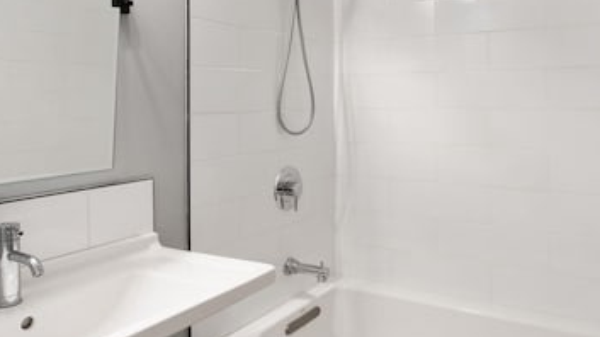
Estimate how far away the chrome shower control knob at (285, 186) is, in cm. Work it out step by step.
Edge pixels: (287, 166), (287, 211)
Actual size: about 18.4 cm
Size in the image = 211 - 166 = 45 px
Focal length: about 510 px
Depth = focal length * actual size / size in the image = 510 * 18.4 / 45 = 208.5 cm
